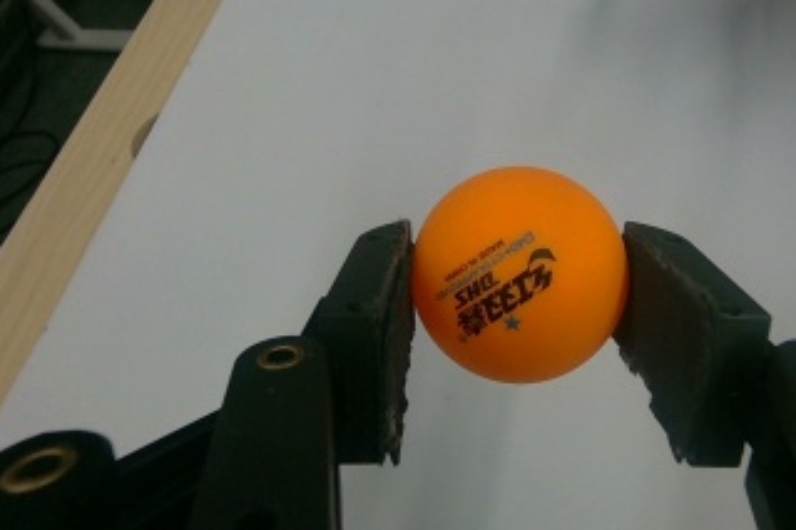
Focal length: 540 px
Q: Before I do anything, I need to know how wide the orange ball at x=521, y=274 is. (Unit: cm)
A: 3.3 centimetres
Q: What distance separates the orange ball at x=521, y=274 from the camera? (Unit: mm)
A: 77 millimetres
